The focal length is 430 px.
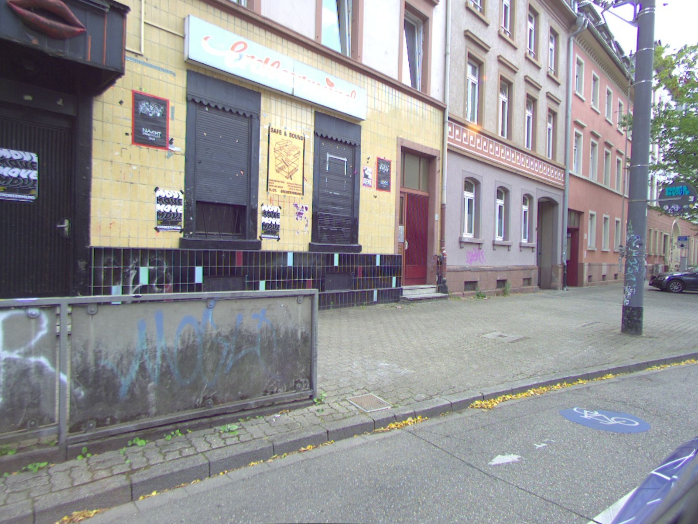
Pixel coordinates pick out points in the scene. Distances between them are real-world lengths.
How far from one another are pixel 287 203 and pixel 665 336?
7435mm

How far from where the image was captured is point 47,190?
17.6 ft

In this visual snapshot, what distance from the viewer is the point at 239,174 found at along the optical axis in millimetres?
7339

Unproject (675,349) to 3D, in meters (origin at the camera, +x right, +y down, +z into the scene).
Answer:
(5.26, 1.36, 7.42)

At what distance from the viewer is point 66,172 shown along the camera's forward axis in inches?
217

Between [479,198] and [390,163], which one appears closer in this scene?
[390,163]

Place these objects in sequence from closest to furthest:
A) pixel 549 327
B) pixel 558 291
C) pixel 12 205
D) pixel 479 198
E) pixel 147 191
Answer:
pixel 12 205 < pixel 147 191 < pixel 549 327 < pixel 479 198 < pixel 558 291

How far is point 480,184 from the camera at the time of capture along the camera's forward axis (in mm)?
13796

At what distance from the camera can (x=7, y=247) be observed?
511cm

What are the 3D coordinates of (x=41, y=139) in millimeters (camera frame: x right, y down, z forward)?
(-3942, -1505, 5271)

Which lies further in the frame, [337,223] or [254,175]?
[337,223]

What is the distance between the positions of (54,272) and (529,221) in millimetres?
15948

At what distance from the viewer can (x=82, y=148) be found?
5489 mm

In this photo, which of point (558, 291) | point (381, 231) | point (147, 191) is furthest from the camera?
point (558, 291)

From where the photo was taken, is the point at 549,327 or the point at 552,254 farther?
the point at 552,254

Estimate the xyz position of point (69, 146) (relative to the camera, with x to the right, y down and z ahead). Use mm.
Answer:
(-3754, -1498, 5546)

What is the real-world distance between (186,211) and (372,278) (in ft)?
15.0

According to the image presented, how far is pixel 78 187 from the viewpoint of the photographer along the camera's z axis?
18.0 ft

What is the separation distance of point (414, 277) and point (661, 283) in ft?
55.9

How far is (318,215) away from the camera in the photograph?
28.6 feet

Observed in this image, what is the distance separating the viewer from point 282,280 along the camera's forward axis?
7945 mm

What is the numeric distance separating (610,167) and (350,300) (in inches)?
862

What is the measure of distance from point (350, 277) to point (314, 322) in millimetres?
2281
